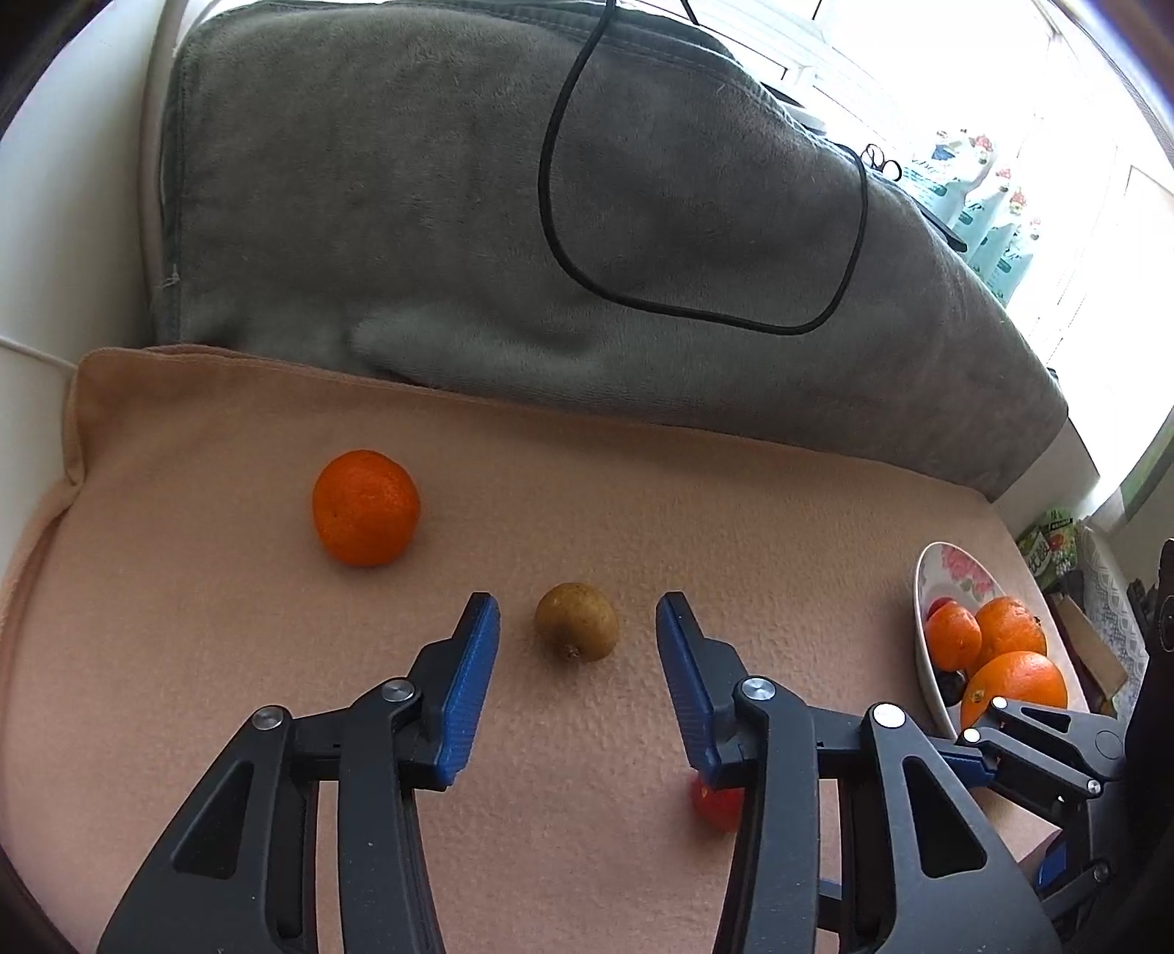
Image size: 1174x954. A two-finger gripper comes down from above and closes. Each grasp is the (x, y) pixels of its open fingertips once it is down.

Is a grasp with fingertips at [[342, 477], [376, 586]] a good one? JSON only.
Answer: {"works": true}

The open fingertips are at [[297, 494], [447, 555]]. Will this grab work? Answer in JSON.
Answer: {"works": true}

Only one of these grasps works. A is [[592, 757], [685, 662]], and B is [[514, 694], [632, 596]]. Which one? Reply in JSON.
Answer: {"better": "B", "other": "misses"}

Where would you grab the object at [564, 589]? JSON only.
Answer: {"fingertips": [[528, 682], [618, 599]]}

